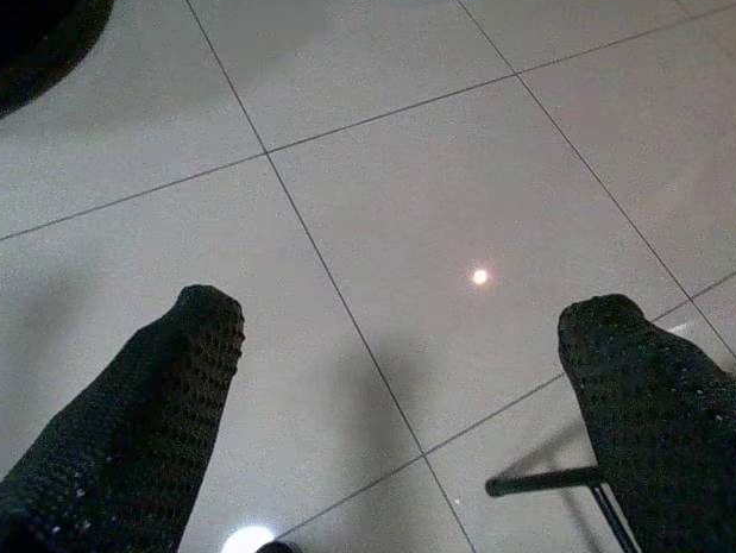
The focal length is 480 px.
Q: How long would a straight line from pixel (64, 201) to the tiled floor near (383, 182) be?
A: 0.501 meters
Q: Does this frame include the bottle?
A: no
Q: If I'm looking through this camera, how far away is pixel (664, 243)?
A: 0.855 meters
